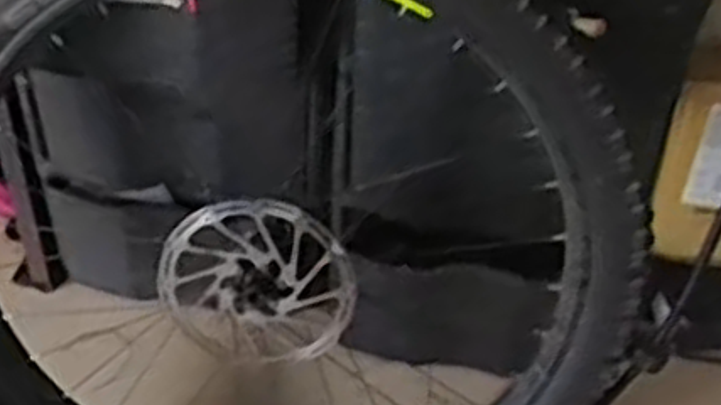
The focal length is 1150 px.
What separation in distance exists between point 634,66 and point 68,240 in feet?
2.238

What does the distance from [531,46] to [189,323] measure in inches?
15.44

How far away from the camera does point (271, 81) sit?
3.601 feet

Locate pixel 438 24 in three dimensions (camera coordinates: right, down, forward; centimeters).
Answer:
(6.4, -14.8, 95.3)

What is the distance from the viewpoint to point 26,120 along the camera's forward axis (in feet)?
4.026

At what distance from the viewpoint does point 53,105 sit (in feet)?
3.966

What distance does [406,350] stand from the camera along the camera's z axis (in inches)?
52.83

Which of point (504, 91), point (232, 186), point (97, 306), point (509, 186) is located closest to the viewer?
point (504, 91)

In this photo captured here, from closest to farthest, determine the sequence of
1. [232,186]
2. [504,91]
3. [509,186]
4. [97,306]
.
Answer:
[504,91] < [509,186] < [232,186] < [97,306]

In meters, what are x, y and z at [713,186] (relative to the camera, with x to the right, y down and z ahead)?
(0.362, -0.017, 1.190)

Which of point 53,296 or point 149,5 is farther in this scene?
point 53,296

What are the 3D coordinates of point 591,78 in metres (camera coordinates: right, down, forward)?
(0.190, -0.102, 0.949)

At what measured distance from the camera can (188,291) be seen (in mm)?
1026

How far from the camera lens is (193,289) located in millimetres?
1026

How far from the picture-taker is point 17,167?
50.46 inches

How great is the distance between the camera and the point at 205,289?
40.33 inches

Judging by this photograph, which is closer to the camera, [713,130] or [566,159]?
[566,159]

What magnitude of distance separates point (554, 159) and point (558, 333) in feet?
0.563

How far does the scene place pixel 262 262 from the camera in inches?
39.48

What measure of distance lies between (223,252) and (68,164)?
35.1 cm

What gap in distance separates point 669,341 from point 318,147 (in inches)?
19.70

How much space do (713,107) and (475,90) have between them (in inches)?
11.05

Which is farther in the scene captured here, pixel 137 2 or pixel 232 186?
pixel 232 186
